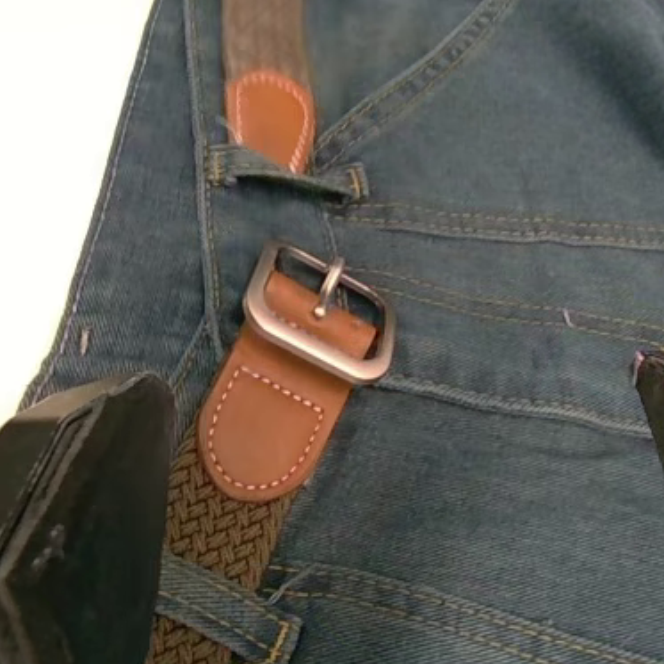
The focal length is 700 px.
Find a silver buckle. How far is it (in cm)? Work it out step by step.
Location: (367, 371)
Opposite edges: (253, 274), (393, 344)
Apparent size = sqrt((393 - 253)^2 + (344 - 274)^2) = 157 px
Real size: about 4.1 cm
Distance = focal length * real size / apparent size = 700 * 4.1 / 157 = 18.3 cm
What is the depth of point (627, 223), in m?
0.250
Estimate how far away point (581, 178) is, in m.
0.258
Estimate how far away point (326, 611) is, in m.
0.165
